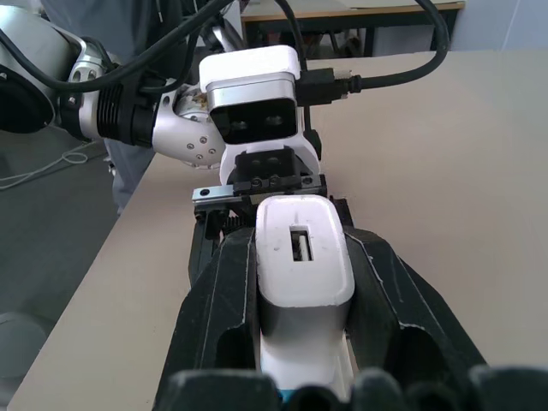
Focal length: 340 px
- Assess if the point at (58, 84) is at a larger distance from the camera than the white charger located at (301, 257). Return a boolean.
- True
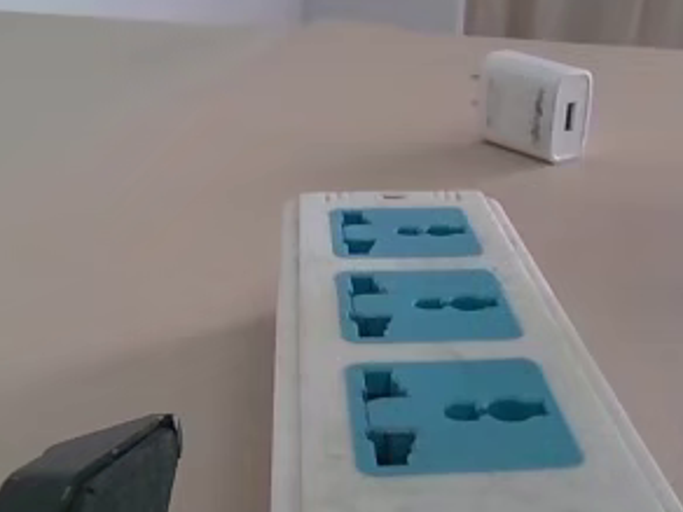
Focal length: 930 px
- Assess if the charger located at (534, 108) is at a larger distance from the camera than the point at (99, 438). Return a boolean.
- True
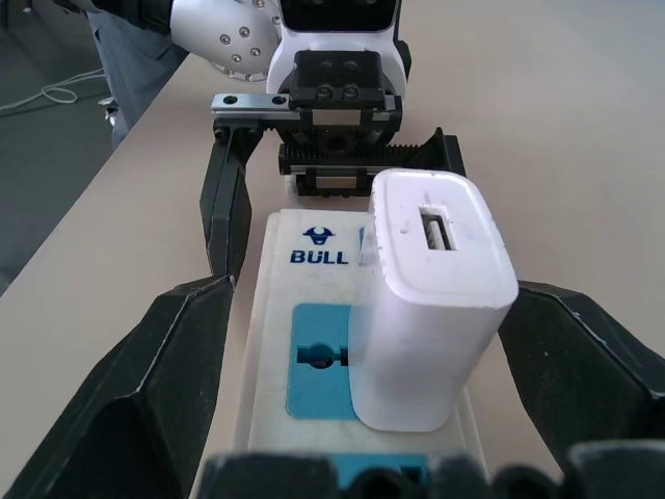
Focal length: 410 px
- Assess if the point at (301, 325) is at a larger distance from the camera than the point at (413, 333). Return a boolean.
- True
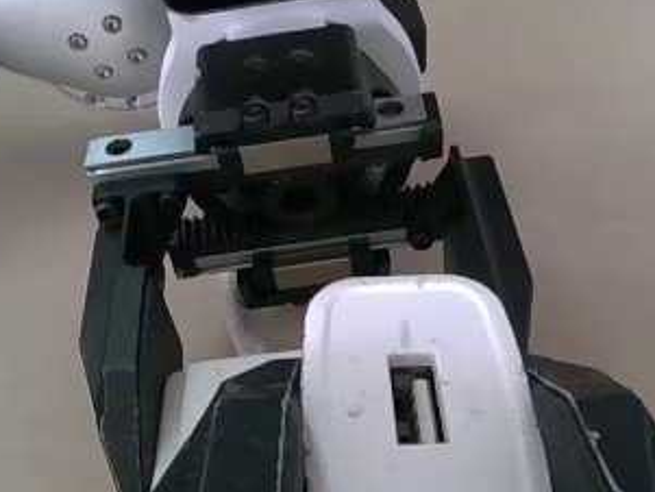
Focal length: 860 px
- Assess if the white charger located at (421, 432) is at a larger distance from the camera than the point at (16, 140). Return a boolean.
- False
